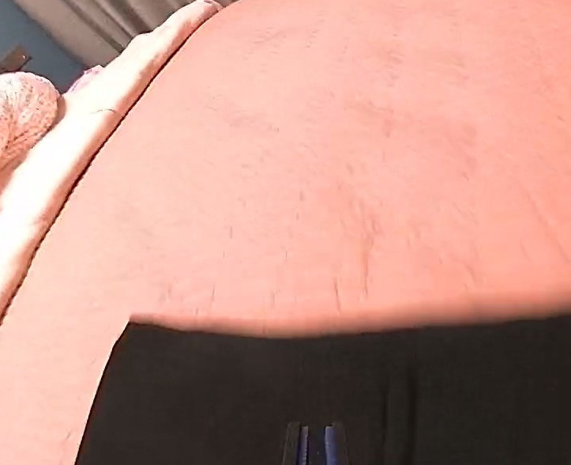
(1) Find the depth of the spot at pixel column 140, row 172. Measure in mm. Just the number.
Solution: 612
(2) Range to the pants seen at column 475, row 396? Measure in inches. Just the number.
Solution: 7.1
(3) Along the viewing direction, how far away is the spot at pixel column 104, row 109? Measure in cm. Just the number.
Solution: 88.8
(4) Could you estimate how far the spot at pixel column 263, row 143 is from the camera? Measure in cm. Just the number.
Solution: 45.7
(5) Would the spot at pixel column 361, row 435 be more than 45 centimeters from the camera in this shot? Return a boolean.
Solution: False
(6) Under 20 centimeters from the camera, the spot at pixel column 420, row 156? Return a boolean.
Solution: False
